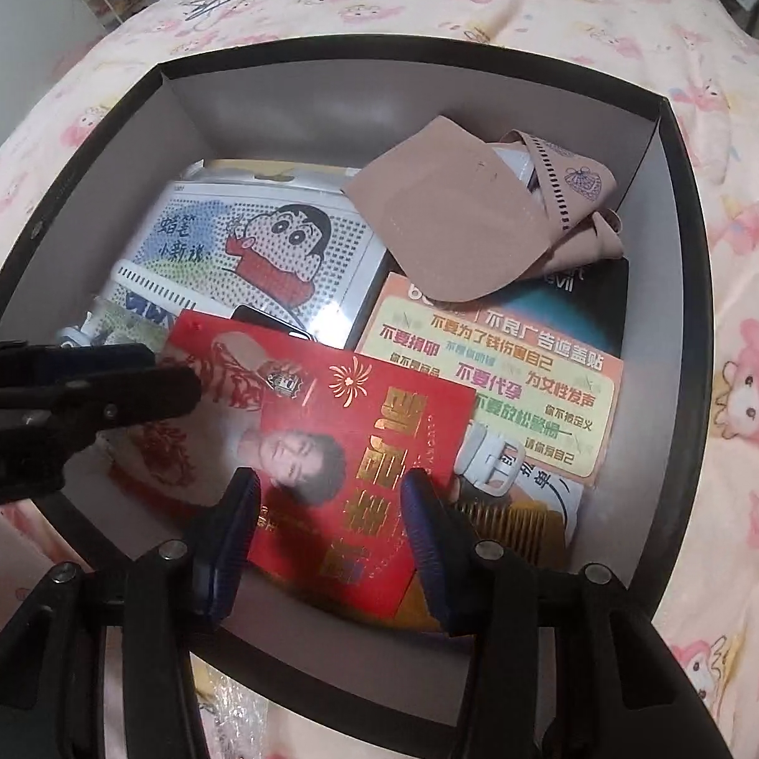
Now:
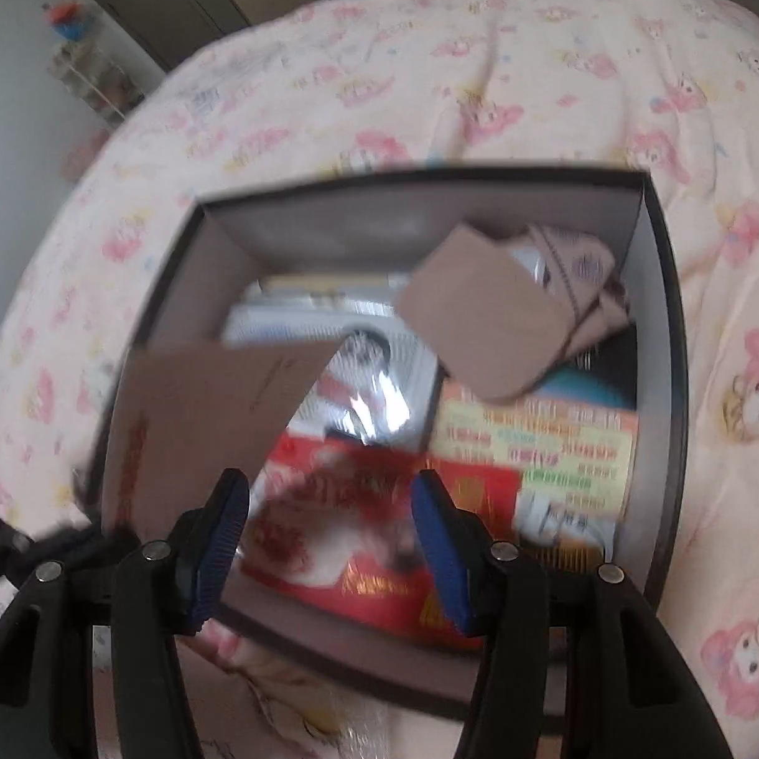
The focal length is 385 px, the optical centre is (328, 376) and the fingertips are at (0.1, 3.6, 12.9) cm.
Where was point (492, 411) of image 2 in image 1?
[444, 317]
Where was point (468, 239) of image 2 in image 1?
[447, 128]
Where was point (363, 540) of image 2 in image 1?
[259, 452]
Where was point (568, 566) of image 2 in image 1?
[520, 531]
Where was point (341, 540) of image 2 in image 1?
[232, 449]
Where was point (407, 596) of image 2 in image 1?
[305, 536]
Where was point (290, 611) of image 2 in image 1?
[157, 531]
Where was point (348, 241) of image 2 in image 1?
[310, 123]
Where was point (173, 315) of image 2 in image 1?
[100, 179]
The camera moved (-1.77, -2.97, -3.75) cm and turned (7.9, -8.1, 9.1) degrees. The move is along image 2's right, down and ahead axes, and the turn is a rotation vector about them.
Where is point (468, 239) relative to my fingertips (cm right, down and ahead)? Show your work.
Match in image 1: (447, 128)
Lens distortion: too large to triangulate
Depth by eye ≈ 20.0 cm
Right of the camera ≈ 8.0 cm
Down from the camera ≈ -7.9 cm
From the fingertips = (right, down, depth) − fingertips = (8.0, -7.9, 20.0) − (0.1, 3.6, 12.9) = (7.9, -11.5, 7.1) cm
Would the fingertips close on that exact spot? no
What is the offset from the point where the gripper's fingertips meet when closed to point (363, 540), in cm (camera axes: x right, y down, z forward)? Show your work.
Match in image 1: (259, 452)
Lens distortion: too large to triangulate
Depth by eye ≈ 17.5 cm
Right of the camera ≈ 1.7 cm
Down from the camera ≈ 8.0 cm
From the fingertips = (right, down, depth) − fingertips = (1.7, 8.0, 17.5) − (0.1, 3.6, 12.9) = (1.6, 4.4, 4.6) cm
Would the fingertips close on that exact spot? no
